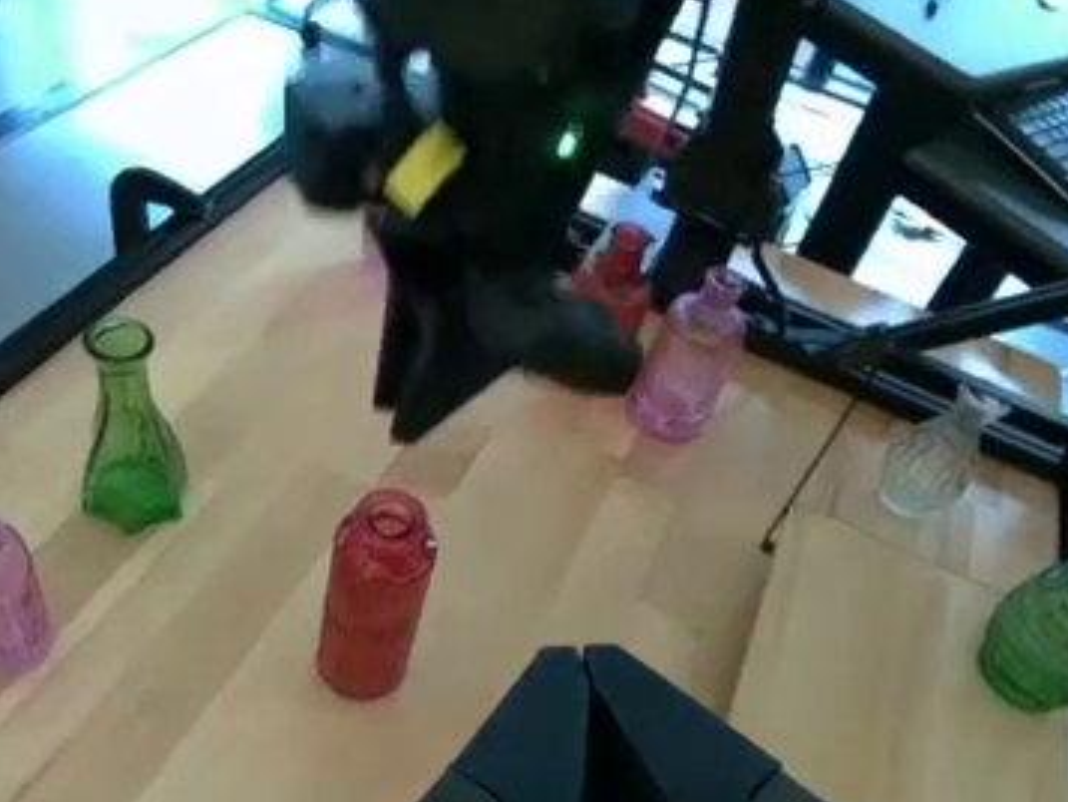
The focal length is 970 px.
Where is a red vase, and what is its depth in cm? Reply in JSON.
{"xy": [378, 552], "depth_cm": 46.1}
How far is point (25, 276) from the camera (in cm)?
193.7
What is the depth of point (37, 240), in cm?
201.8
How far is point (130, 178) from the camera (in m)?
0.753
